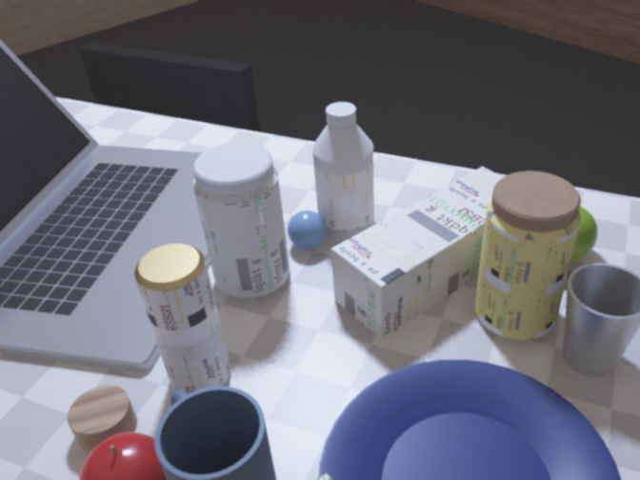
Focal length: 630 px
camera to the jar near [527, 253] distance pls
(Unit: mm) Just the number. 508
So how far away from us is pixel [78, 308] in this picture, in mm? Just the number. 635
For this image, determine the depth of the bottle near [344, 174]. (Unit: mm) Just the number. 653
Of the box near [414, 255] and pixel [256, 443], which lies nearer to the camera? pixel [256, 443]
Can you see whether the cylinder near [101, 415] or pixel [104, 104] is farther from the camera? pixel [104, 104]
Camera distance of pixel [141, 174], in mm? Just the number. 819
